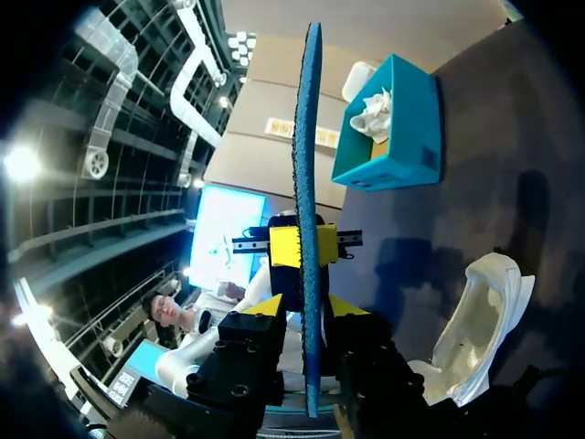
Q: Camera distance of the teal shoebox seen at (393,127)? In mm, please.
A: About 293 millimetres from the camera.
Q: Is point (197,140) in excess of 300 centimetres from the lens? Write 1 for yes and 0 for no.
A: 1
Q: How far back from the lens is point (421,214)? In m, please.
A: Somewhere near 0.371 metres.
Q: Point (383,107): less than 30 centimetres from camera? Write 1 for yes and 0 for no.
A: 0
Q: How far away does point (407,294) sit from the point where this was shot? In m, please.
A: Looks like 0.362 metres.
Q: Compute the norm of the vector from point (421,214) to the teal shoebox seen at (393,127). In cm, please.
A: My estimate is 19.8 centimetres.
